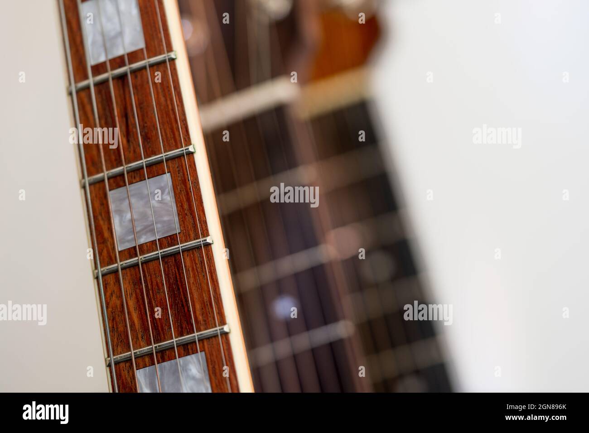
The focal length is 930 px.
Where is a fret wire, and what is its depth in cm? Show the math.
Location: (171, 343)
Edges: (107, 362), (229, 327)
Apparent size = sqrt((229 - 107)^2 + (362 - 327)^2) = 127 px
Physical size: about 4.9 cm
Distance from the camera = focal length * physical size / apparent size = 930 * 4.9 / 127 = 35.9 cm
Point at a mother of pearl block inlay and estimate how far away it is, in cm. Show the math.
Location: (144, 211)
Edges: (117, 237), (172, 185)
Apparent size = sqrt((172 - 117)^2 + (237 - 185)^2) = 76 px
Physical size: about 3.0 cm
Distance from the camera = focal length * physical size / apparent size = 930 * 3.0 / 76 = 36.7 cm
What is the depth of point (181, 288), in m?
0.36
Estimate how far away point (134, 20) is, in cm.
39.1
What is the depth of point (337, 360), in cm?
54.3
